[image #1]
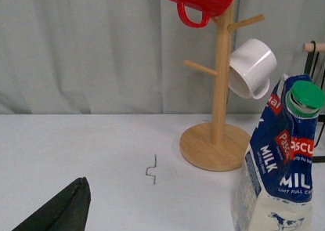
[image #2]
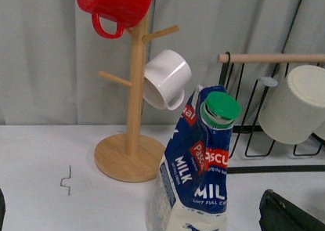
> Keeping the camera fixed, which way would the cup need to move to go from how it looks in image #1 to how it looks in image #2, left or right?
left
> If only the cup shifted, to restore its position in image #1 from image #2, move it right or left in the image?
right
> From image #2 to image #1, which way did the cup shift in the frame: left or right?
right
